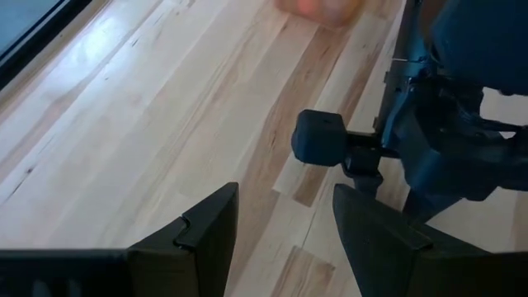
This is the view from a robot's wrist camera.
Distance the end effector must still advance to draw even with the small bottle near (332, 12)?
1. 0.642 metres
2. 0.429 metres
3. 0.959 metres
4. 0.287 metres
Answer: 4. 0.287 metres
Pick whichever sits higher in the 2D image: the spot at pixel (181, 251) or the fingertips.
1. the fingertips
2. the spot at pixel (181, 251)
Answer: 1. the fingertips
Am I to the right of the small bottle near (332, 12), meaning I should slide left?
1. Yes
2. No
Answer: 2. No
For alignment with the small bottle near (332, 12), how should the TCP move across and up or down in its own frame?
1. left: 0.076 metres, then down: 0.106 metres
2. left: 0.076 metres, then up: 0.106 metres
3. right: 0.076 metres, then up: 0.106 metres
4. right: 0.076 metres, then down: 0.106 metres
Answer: 3. right: 0.076 metres, then up: 0.106 metres
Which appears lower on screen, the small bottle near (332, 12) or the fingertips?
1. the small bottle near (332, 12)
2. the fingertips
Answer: 2. the fingertips
